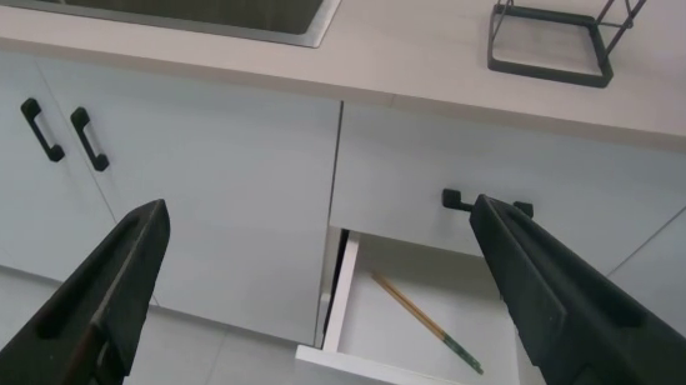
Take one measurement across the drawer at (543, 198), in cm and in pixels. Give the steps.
True size: about 34.4 cm
Opposite edges: (336, 166), (670, 218)
Size in the image = sqrt((670 - 336)^2 + (218 - 166)^2) = 338 px
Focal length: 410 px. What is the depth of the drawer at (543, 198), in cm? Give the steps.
Distance from the camera = focal length * true size / size in the image = 410 * 34.4 / 338 = 41.7 cm
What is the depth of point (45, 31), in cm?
42.6
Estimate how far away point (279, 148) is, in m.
0.47
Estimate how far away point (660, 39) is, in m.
0.46
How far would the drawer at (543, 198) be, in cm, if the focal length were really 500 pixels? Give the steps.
Distance from the camera = focal length * true size / size in the image = 500 * 34.4 / 338 = 50.9 cm
